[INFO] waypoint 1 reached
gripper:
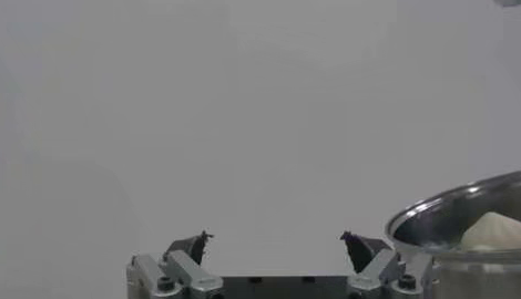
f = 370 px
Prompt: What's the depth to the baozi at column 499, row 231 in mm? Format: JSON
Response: {"result_mm": 385}

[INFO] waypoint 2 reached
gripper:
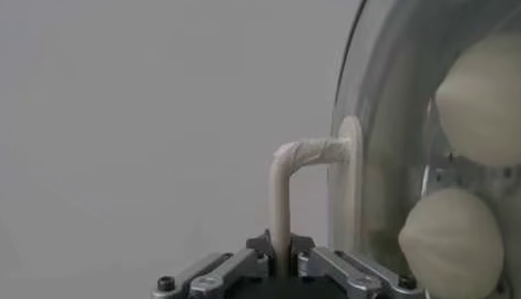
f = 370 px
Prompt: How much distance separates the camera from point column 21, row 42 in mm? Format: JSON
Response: {"result_mm": 486}

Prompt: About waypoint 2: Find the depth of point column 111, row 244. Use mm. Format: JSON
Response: {"result_mm": 485}

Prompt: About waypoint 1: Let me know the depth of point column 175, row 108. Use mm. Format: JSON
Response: {"result_mm": 670}

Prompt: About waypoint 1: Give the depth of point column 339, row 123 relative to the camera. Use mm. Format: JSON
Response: {"result_mm": 676}

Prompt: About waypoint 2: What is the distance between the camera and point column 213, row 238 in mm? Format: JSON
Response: {"result_mm": 502}

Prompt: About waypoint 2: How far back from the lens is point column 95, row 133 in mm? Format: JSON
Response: {"result_mm": 492}

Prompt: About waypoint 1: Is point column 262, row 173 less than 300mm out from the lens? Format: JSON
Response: {"result": false}

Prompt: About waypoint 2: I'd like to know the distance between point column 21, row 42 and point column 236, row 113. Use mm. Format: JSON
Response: {"result_mm": 305}

